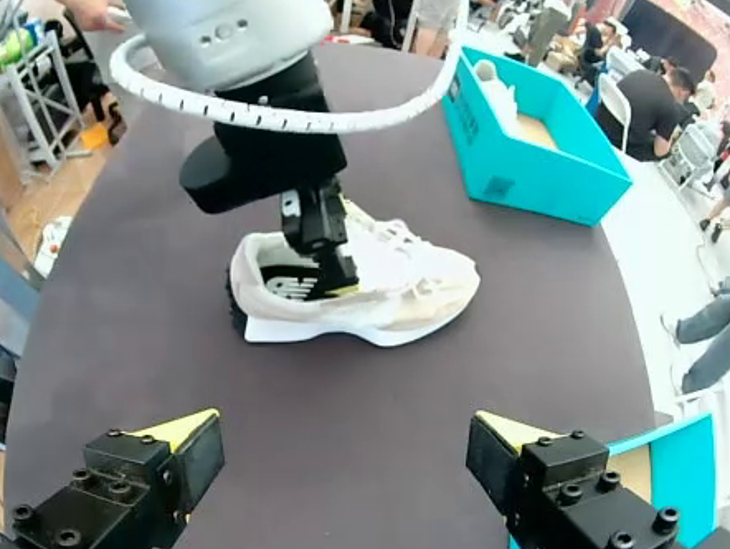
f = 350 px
Which of pixel (552,353) or pixel (580,156) is the shorter distance from the camera?
pixel (552,353)
Give me the direct distance from pixel (552,353) to pixel (194,319).
47.3 centimetres
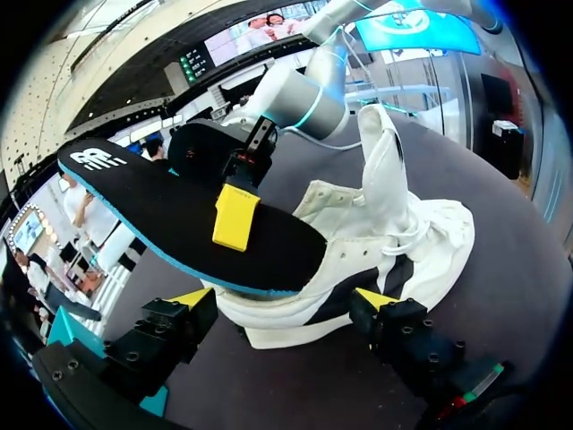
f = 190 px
Which of pixel (256,343) or pixel (192,205) is the shorter distance from the camera?
pixel (192,205)
Give me the direct distance from pixel (256,343) to pixel (269,360).
2.3 centimetres
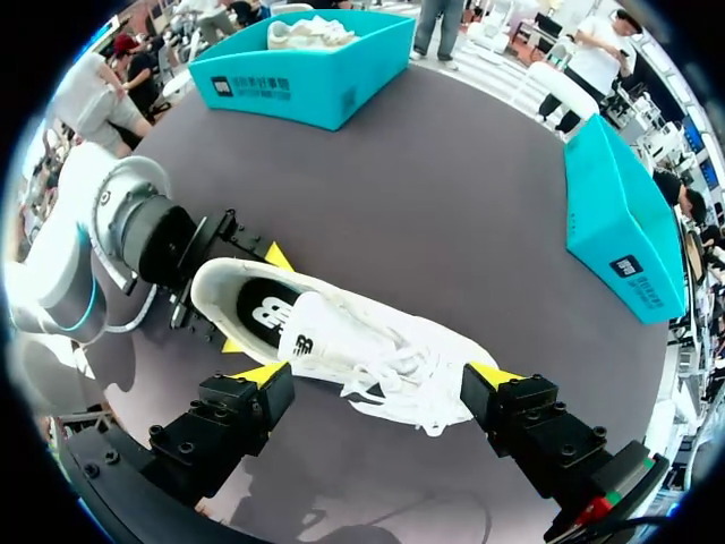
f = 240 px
Which of pixel (317,349) or pixel (347,124) is the shorter distance from the camera?
pixel (317,349)
Give me the direct distance from pixel (406,291) to pixel (569,261).
28.0 centimetres
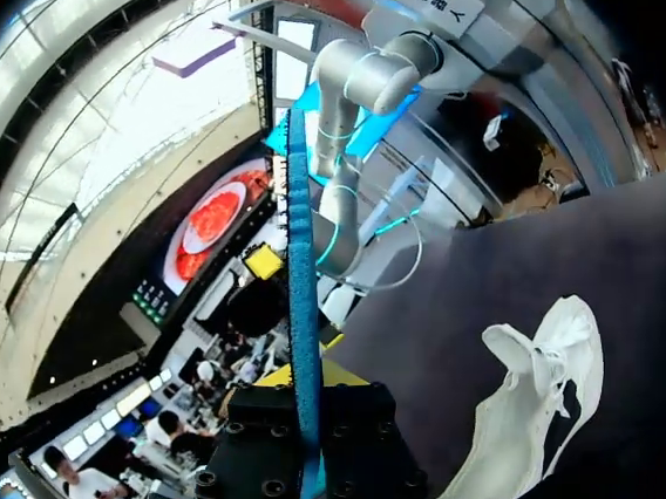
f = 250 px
Which of pixel (219,102) or pixel (511,342) is the shorter distance from the camera?
pixel (511,342)
Give me the direct distance from pixel (470,193) to pixel (326,91).
188.7 centimetres
